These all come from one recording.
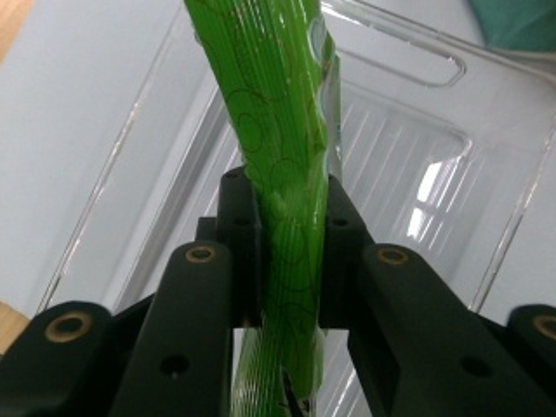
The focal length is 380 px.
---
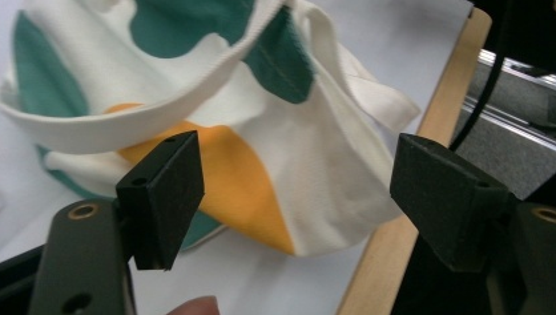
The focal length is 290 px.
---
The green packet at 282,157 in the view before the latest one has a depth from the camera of 8.5 centimeters.
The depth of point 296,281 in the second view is 17.5 centimeters.
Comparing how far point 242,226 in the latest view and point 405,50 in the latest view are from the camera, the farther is point 405,50 in the latest view.
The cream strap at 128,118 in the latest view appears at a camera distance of 12.9 centimeters.
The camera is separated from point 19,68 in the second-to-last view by 24.5 centimeters.
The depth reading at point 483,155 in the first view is 22.2 centimeters.
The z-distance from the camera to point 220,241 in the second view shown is 18.4 centimeters.
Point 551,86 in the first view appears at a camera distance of 22.3 centimeters.
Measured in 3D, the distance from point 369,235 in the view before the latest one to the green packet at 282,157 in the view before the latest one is 2.7 centimeters.
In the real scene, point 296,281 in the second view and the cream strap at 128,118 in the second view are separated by 13.0 centimeters, point to point.
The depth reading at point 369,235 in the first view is 9.0 centimeters.
